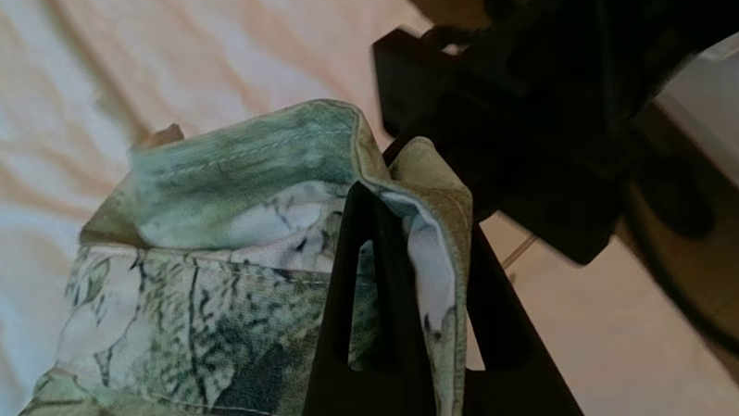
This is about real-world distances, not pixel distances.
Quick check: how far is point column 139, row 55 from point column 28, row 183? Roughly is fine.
I'd say 0.14 meters.
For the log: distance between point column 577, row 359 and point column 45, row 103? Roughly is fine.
My estimate is 0.47 meters.
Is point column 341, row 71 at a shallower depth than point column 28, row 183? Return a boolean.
False
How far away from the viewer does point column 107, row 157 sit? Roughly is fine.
Its depth is about 0.47 meters.
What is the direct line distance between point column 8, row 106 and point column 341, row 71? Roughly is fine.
Somewhere around 0.28 meters.
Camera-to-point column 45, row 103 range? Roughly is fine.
That's 0.48 meters.
